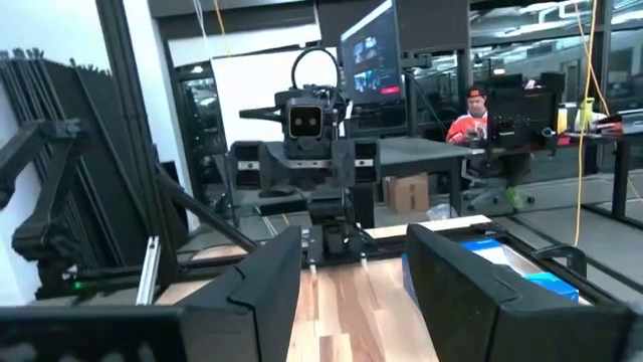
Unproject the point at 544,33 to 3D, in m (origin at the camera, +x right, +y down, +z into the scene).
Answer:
(2.349, -1.589, 3.493)

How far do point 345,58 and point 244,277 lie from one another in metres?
1.45

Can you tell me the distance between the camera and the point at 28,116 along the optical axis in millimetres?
2209

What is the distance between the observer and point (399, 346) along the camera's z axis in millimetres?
433

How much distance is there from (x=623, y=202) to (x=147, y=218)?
3.39 metres

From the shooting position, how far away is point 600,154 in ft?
11.61

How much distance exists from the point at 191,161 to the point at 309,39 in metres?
1.83

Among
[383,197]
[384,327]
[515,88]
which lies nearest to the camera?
[384,327]

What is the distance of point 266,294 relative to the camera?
0.208 feet

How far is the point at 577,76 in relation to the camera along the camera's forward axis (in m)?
3.46

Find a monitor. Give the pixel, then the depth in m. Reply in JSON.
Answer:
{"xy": [374, 50], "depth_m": 1.144}

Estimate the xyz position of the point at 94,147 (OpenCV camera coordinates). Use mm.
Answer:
(-1803, -255, 2494)

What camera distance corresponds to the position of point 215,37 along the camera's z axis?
3.16 metres

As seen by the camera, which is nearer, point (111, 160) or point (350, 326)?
point (350, 326)

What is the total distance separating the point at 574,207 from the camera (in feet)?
9.74

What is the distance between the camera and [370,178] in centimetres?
42.2

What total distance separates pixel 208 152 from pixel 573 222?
3526 mm

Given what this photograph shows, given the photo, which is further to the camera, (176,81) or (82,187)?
(176,81)
